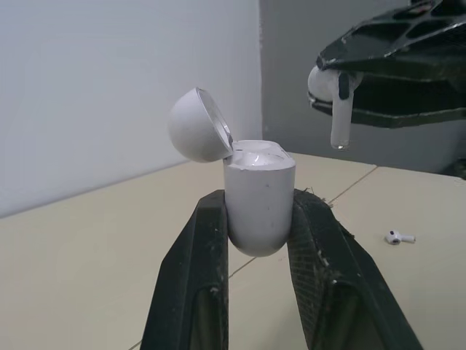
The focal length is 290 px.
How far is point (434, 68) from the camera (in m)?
0.073
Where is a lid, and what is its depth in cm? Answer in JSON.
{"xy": [198, 129], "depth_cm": 7.5}
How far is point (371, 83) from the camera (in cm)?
9.5
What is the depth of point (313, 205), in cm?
8.0
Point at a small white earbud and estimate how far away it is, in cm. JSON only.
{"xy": [394, 237], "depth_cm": 31.6}
